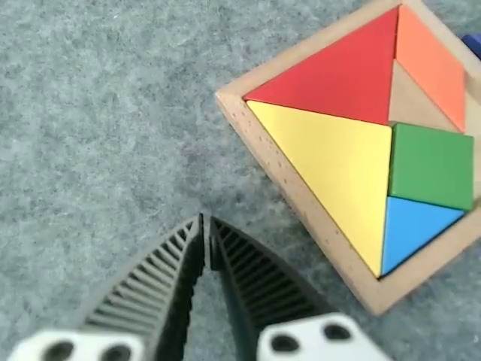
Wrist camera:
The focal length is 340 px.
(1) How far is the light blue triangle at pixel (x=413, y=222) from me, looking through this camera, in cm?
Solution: approx. 14.6 cm
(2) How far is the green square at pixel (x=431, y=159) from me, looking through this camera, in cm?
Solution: approx. 15.2 cm
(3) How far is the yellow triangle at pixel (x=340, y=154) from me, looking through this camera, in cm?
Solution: approx. 15.5 cm
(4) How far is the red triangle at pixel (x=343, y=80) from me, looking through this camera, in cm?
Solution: approx. 16.5 cm
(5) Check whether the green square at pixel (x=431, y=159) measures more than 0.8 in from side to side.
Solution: yes
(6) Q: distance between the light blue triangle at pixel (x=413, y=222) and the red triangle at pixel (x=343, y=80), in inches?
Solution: approx. 2.9 in
